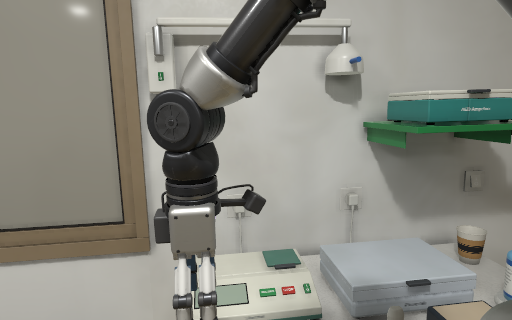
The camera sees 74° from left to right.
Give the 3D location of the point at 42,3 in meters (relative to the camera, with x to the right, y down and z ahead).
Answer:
(-0.639, -0.468, 1.013)

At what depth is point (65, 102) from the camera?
3.487 ft

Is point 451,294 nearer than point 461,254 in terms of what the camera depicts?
Yes

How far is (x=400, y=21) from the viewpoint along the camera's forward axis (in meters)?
1.16

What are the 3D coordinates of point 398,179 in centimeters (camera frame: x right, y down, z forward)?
(52.8, 7.2, 125.2)

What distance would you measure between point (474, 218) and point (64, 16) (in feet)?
5.28

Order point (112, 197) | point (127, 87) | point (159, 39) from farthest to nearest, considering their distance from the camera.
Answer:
1. point (112, 197)
2. point (127, 87)
3. point (159, 39)

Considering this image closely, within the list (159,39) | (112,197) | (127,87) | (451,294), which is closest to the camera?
(451,294)

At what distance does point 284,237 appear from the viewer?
122.6 centimetres

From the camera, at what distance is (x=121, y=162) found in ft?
3.61

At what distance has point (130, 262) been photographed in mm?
1163

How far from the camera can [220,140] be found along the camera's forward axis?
1141mm

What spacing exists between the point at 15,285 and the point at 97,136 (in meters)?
0.57

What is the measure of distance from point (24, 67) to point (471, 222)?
1662 millimetres

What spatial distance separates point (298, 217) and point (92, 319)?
802mm

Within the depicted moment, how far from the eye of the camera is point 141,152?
1.09m

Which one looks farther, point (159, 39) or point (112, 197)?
point (112, 197)

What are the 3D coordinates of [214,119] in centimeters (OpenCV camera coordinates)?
(-4.8, -4.7, 39.0)

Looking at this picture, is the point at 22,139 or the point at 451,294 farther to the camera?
the point at 22,139

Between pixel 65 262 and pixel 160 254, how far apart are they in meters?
0.31

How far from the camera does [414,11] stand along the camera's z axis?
45.84 inches

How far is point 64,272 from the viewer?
1137mm

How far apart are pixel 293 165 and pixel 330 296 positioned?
440mm
